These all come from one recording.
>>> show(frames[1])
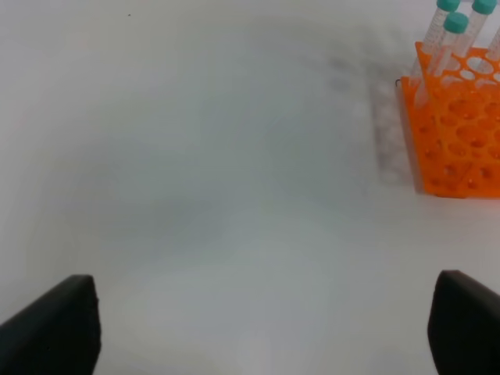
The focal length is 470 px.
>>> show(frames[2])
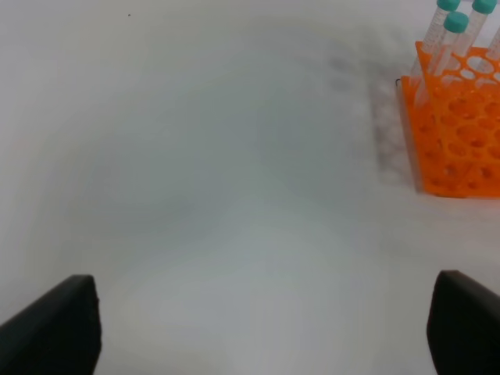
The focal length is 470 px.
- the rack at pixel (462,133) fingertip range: 37.4 cm.
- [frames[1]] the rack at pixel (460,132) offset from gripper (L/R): Right: 18.7 cm.
